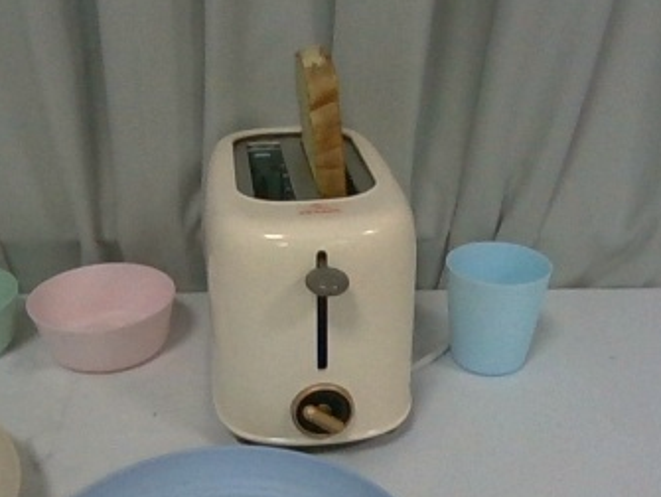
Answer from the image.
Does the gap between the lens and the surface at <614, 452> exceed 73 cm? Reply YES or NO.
NO
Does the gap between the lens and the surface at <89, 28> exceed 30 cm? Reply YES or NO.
YES
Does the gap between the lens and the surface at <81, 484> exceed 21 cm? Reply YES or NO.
YES
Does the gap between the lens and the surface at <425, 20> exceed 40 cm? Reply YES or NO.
YES
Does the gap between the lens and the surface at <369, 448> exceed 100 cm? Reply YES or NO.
NO
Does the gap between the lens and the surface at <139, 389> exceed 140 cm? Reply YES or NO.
NO
